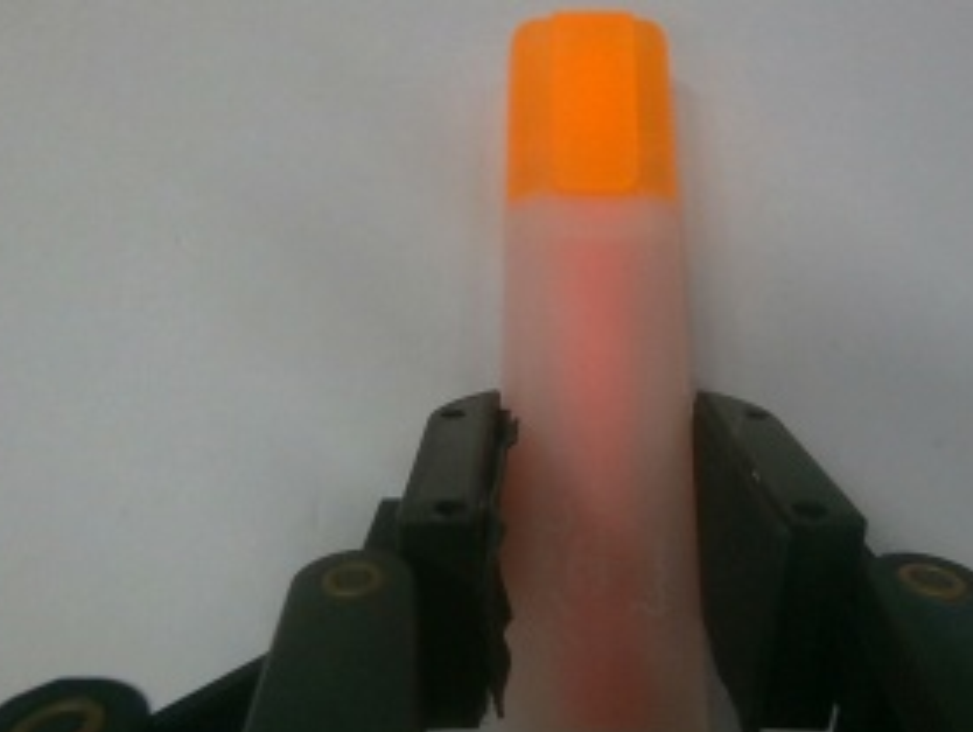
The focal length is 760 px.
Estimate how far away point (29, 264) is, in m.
0.124
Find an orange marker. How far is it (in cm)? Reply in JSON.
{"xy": [607, 709], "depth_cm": 8.4}
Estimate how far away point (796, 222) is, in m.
0.124
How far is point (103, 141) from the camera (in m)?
0.132
